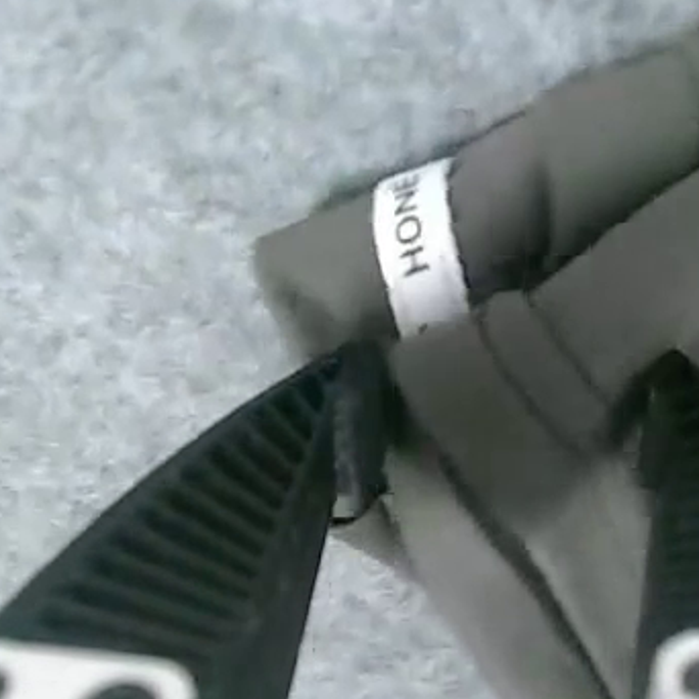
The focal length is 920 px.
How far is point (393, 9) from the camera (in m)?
0.120
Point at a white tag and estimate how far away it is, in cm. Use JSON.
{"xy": [415, 244], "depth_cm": 12.8}
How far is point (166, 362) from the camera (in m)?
0.147
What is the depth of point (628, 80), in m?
0.121
